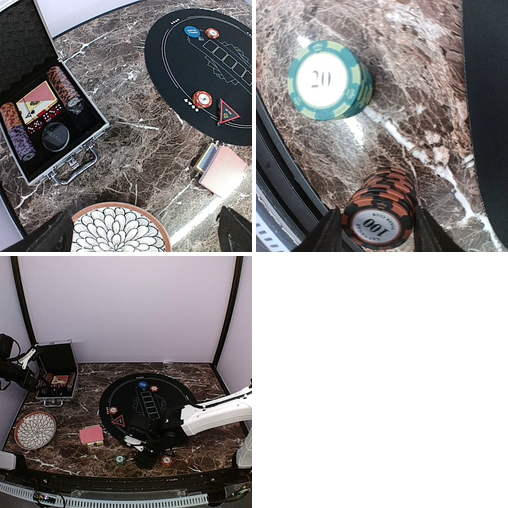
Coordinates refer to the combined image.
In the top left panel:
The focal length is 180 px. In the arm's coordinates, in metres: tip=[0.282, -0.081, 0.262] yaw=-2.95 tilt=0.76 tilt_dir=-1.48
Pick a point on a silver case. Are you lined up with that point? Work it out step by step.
Silver case: pixel (41, 176)
Spot straight below the gripper: (133, 197)
Offset right in the picture ≈ -0.176 m
Offset up in the picture ≈ 0.032 m
Picture right, in the arm's axes = (cos(yaw), sin(yaw)) = (cos(-2.95), sin(-2.95)) = (-0.982, -0.190)
Picture up, in the arm's axes = (-sin(yaw), cos(yaw)) = (0.190, -0.982)
Move = offset right · picture right + offset up · picture up = -0.176 · (-0.982, -0.190) + 0.032 · (0.190, -0.982) = (0.179, 0.002) m
Target = tip + move = (0.282, -0.081) + (0.179, 0.002) = (0.461, -0.079) m
Length of the move = √(0.179² + 0.002²) = 0.179 m
Lined up (within 0.02 m)? 0.179 ≥ 0.02, so no
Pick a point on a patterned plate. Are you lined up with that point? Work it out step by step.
Patterned plate: pixel (114, 228)
Spot straight below the gripper: (133, 197)
Offset right in the picture ≈ -0.035 m
Offset up in the picture ≈ -0.060 m
Picture right, in the arm's axes = (cos(yaw), sin(yaw)) = (cos(-2.95), sin(-2.95)) = (-0.982, -0.190)
Picture up, in the arm's axes = (-sin(yaw), cos(yaw)) = (0.190, -0.982)
Move = offset right · picture right + offset up · picture up = -0.035 · (-0.982, -0.190) + (-0.060) · (0.190, -0.982) = (0.023, 0.066) m
Target = tip + move = (0.282, -0.081) + (0.023, 0.066) = (0.305, -0.015) m
Length of the move = √(0.023² + 0.066²) = 0.070 m
Lined up (within 0.02 m)? 0.070 ≥ 0.02, so no
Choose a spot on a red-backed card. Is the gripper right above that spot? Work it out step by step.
Red-backed card: pixel (38, 97)
Spot straight below the gripper: (133, 197)
Offset right in the picture ≈ -0.211 m
Offset up in the picture ≈ 0.200 m
Picture right, in the arm's axes = (cos(yaw), sin(yaw)) = (cos(-2.95), sin(-2.95)) = (-0.982, -0.190)
Picture up, in the arm's axes = (-sin(yaw), cos(yaw)) = (0.190, -0.982)
Move = offset right · picture right + offset up · picture up = -0.211 · (-0.982, -0.190) + 0.200 · (0.190, -0.982) = (0.245, -0.156) m
Target = tip + move = (0.282, -0.081) + (0.245, -0.156) = (0.527, -0.237) m
Length of the move = √(0.245² + (-0.156)²) = 0.290 m
Lined up (within 0.02 m)? 0.290 ≥ 0.02, so no
